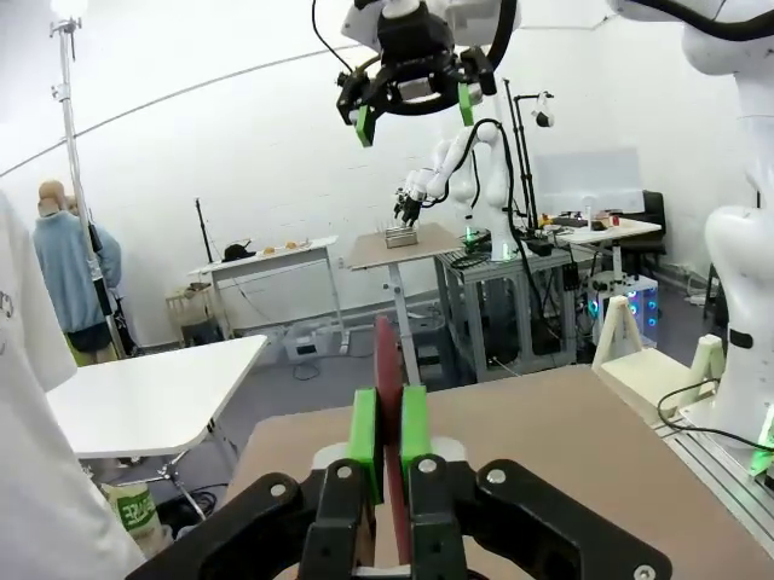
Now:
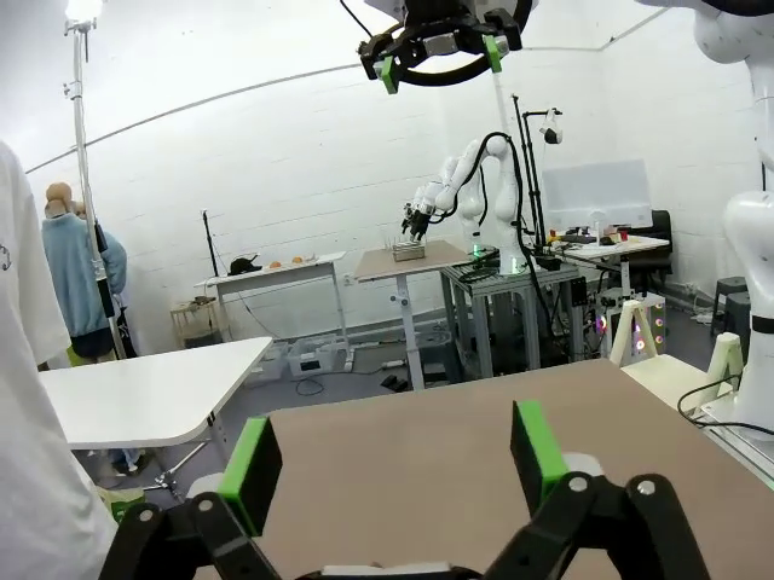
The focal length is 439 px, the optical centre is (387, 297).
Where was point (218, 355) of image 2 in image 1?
[214, 356]
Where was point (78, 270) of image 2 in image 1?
[73, 267]
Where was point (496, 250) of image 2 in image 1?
[488, 233]
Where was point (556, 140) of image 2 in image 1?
[548, 124]
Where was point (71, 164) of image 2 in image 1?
[62, 157]
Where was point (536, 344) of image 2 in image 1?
[528, 330]
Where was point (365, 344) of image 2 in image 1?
[360, 327]
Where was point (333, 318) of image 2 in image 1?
[328, 301]
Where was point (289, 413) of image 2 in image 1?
[283, 421]
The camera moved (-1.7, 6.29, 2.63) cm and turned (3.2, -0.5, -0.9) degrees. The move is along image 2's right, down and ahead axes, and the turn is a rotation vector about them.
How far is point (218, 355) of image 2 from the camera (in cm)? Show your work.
Match in image 1: (214, 356)
Lens distortion: too large to triangulate
Estimated depth ≈ 112.8 cm
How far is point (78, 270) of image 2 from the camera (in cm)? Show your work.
Match in image 1: (73, 267)
Lens distortion: too large to triangulate
Estimated depth ≈ 203.5 cm
